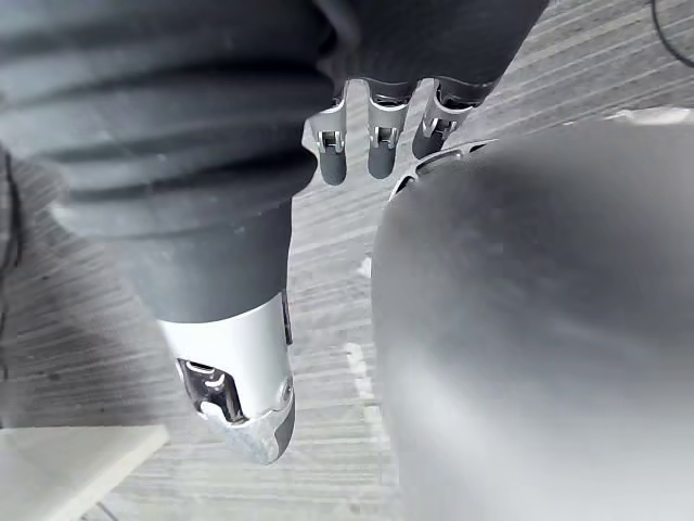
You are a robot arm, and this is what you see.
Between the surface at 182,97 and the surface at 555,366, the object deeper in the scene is the surface at 555,366.
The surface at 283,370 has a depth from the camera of 7.9 centimetres.
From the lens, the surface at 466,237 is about 11.8 centimetres away.
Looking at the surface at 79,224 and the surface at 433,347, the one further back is the surface at 433,347.
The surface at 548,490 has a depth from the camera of 6.8 centimetres.
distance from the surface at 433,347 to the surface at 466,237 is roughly 4.4 centimetres
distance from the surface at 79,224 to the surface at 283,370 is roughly 5.0 centimetres
